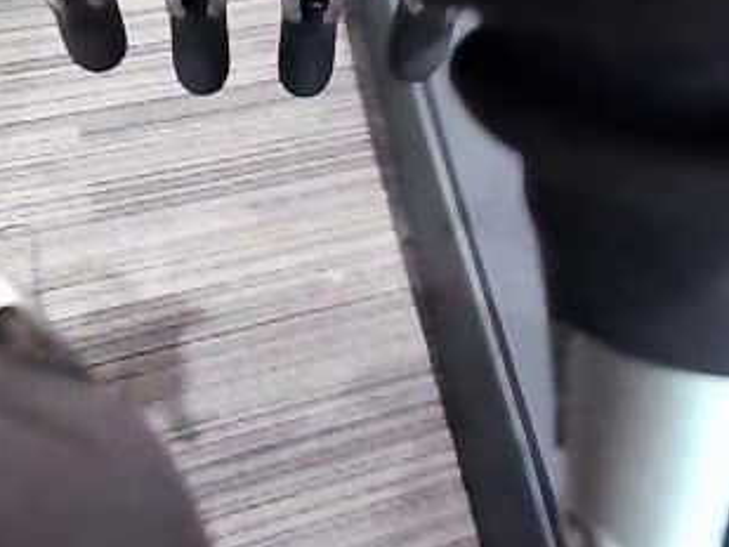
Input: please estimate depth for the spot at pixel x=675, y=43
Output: 0.06 m.
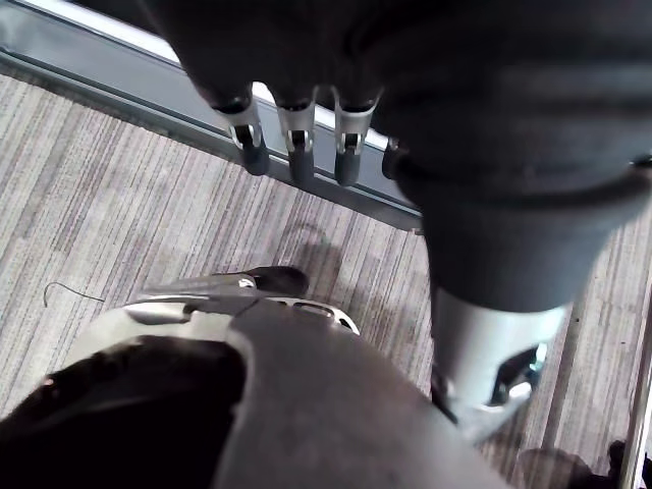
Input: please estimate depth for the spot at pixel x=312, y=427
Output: 0.07 m.
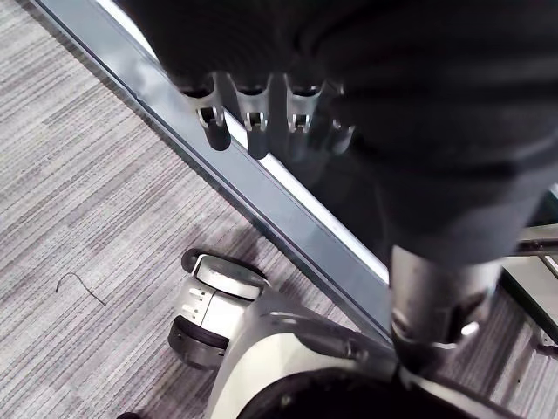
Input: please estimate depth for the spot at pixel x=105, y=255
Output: 0.54 m.
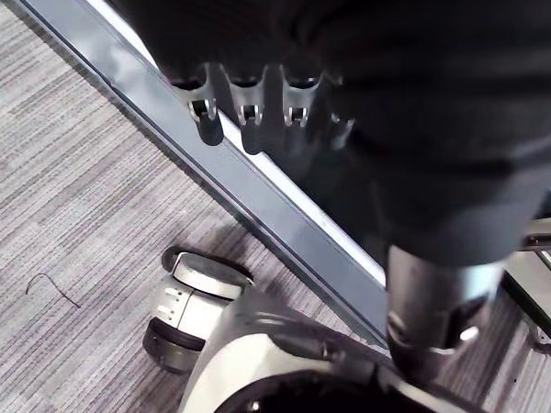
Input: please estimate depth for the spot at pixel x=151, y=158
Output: 0.60 m.
